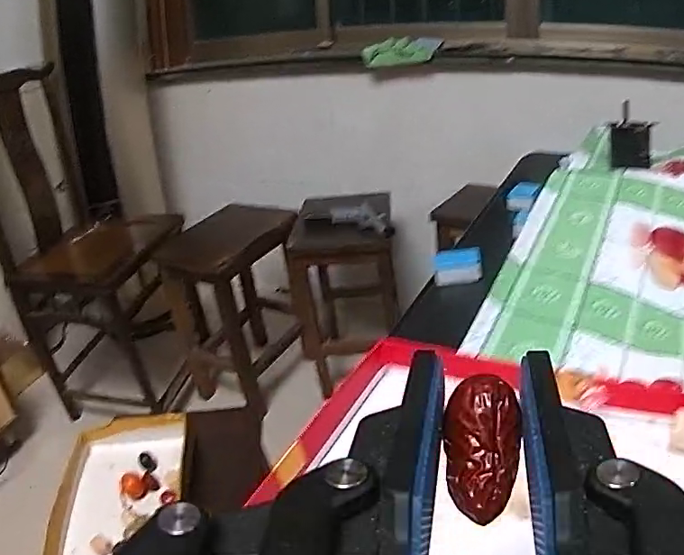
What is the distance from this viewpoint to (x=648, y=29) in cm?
128.0

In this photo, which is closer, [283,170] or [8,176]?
[8,176]

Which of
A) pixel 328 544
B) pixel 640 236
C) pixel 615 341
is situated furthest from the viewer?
pixel 640 236

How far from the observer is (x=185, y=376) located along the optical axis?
5.256 ft

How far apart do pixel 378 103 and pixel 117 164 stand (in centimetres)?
87.2

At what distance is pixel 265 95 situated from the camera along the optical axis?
68.23 inches

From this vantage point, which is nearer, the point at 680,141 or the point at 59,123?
the point at 680,141

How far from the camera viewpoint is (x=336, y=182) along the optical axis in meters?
1.753

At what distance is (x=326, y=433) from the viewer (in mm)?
328

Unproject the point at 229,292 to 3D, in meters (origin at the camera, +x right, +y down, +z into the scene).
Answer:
(-0.274, 0.039, 1.329)

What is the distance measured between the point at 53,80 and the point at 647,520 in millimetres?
1850

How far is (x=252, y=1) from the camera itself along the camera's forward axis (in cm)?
175.9

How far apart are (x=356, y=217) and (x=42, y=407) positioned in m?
1.186

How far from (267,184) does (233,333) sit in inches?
26.35

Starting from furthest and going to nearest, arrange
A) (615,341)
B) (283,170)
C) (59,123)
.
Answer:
1. (283,170)
2. (59,123)
3. (615,341)

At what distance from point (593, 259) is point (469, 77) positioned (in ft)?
3.648

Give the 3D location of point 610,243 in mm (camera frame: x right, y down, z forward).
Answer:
(249, -29, 476)

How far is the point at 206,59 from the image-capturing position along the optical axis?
1.889 m

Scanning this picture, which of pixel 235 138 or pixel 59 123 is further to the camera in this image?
pixel 235 138

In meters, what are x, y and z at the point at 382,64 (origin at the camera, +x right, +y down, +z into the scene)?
(0.097, -0.593, 1.477)

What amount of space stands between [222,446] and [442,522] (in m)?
0.537

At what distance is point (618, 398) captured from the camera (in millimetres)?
317

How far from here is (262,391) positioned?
159.9cm
